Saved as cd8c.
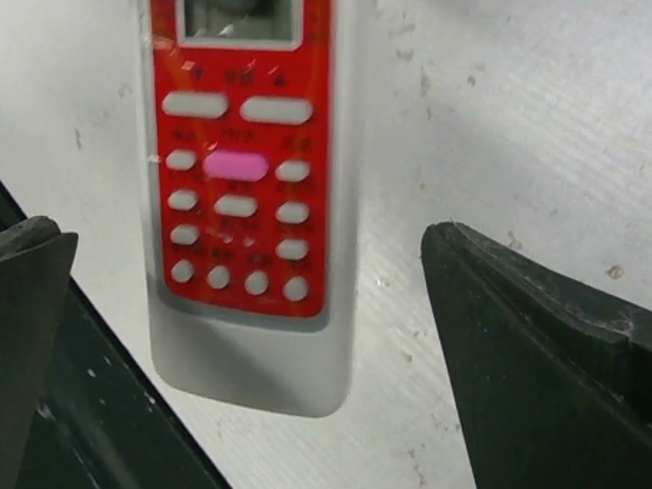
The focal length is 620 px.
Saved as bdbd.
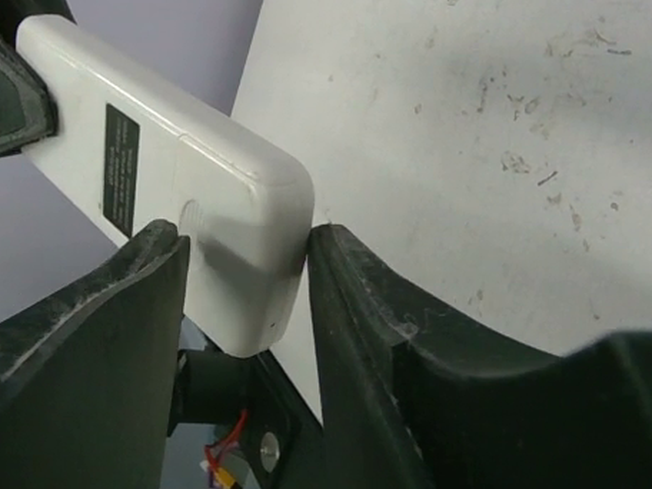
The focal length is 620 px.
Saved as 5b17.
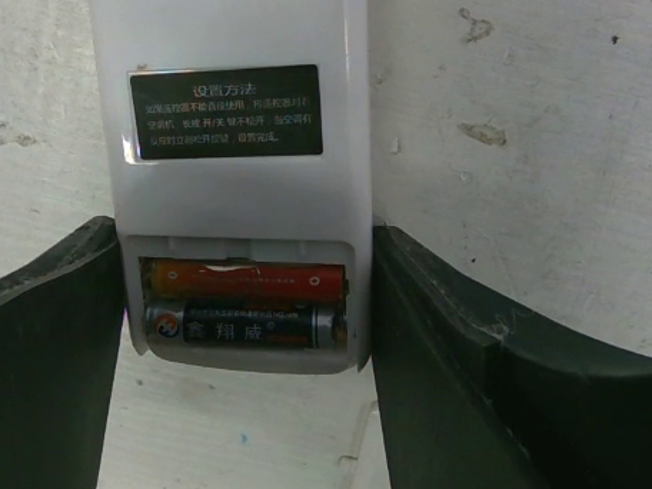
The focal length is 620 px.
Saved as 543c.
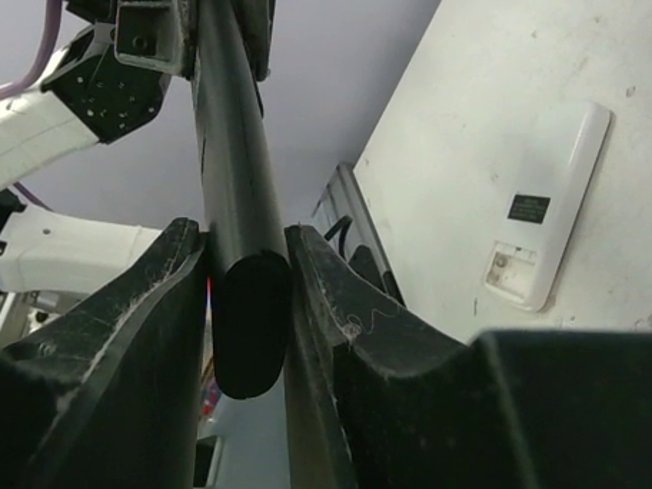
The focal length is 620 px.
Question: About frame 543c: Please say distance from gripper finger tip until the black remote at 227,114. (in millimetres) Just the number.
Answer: 28

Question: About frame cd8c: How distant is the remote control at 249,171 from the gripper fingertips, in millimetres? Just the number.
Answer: 18

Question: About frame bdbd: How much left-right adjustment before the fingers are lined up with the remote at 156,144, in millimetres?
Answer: left 23

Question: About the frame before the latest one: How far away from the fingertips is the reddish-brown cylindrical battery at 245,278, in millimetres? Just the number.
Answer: 31

